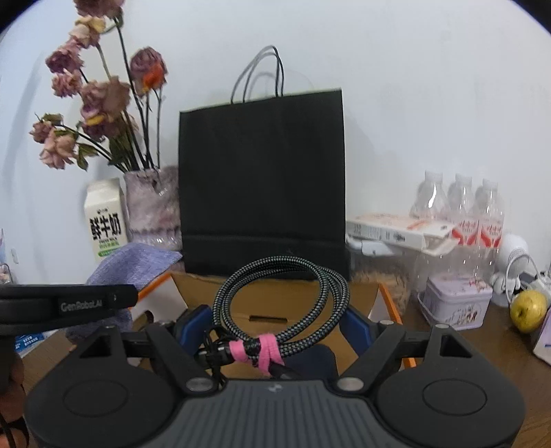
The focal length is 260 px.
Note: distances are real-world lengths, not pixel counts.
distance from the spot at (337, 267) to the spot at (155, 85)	330 mm.
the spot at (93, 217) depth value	365 mm.
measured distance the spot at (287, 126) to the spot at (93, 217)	358 mm.
